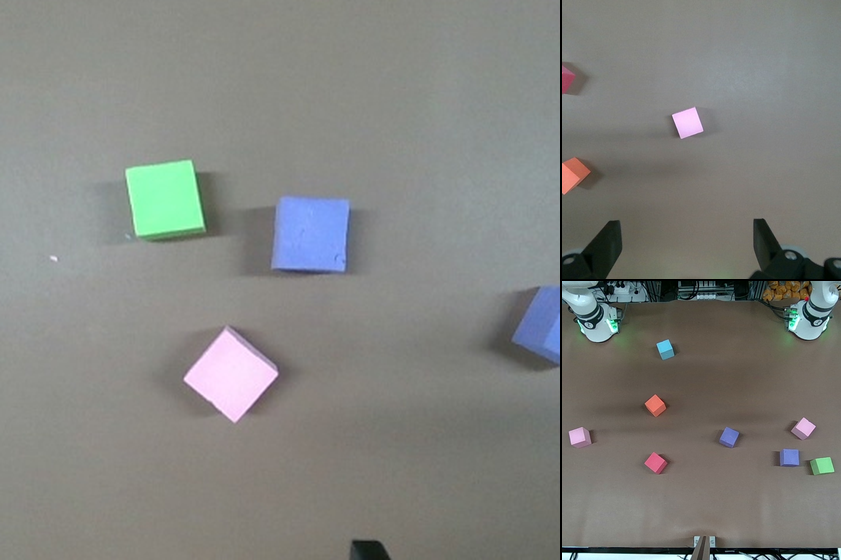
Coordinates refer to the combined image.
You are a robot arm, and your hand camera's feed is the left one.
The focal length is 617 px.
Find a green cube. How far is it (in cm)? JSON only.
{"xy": [167, 199], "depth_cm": 53.7}
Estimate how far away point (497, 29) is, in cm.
56.9
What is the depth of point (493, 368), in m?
0.603
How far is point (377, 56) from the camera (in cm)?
57.5
